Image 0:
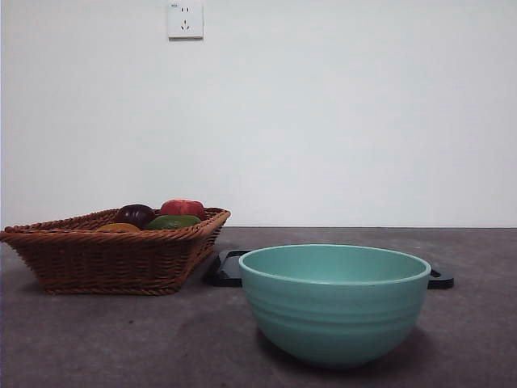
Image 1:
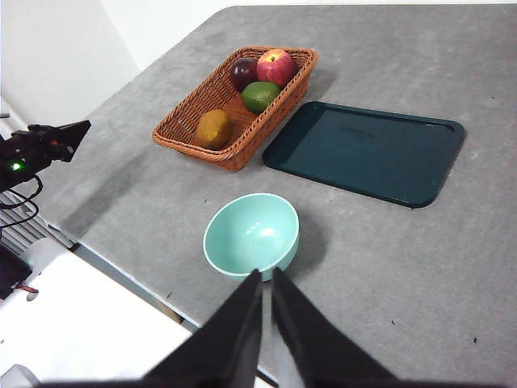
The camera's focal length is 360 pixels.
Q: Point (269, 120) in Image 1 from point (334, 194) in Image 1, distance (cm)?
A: ~17 centimetres
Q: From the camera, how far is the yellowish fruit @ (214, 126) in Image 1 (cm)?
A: ~60 centimetres
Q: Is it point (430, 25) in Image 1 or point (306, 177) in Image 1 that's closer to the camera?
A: Point (306, 177) in Image 1
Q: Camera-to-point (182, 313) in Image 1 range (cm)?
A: ~45 centimetres
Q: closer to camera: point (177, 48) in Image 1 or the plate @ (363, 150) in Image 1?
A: The plate @ (363, 150) in Image 1
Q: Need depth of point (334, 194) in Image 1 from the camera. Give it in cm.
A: ~51 centimetres
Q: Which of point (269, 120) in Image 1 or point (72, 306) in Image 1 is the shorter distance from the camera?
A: Point (72, 306) in Image 1
